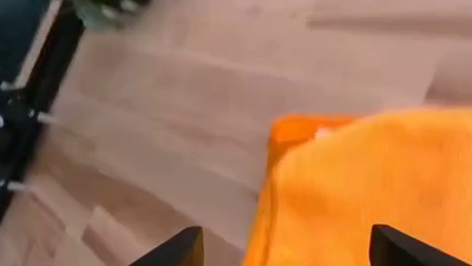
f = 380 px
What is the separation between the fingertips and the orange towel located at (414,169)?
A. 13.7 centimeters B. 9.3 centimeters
A
